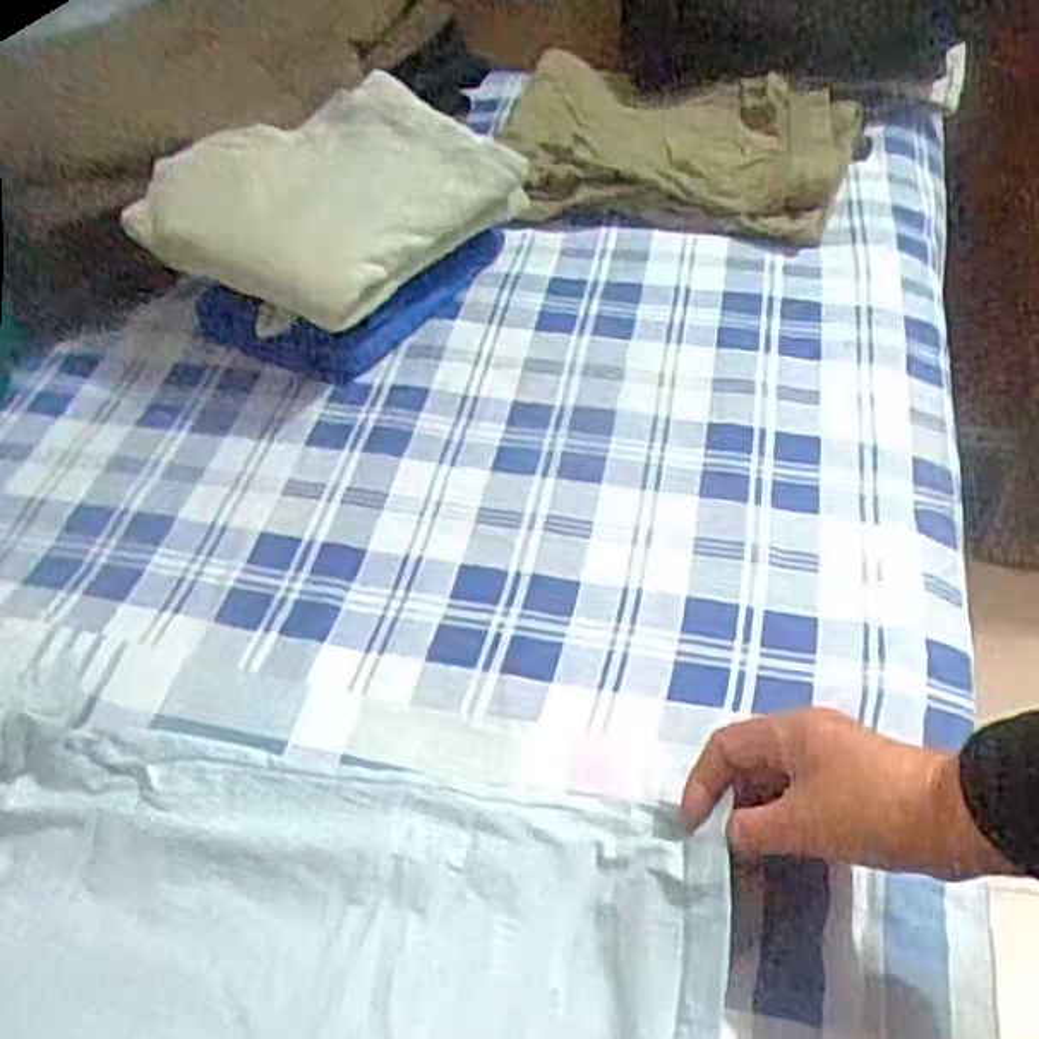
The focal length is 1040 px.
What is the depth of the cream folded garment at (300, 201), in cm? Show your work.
Opposite edges: (122, 224), (526, 160)
Actual size ≈ 32.8 cm
Size in pixels = √((526 − 122)² + (224 − 160)²) = 409 px
Distance from the camera = focal length × actual size / size in pixels = 1040 × 32.8 / 409 = 83.4 cm
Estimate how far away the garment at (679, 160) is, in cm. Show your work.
Opposite edges: (496, 133), (851, 162)
Actual size ≈ 34.2 cm
Size in pixels = √((851 − 496)² + (162 − 133)²) = 356 px
Distance from the camera = focal length × actual size / size in pixels = 1040 × 34.2 / 356 = 99.9 cm
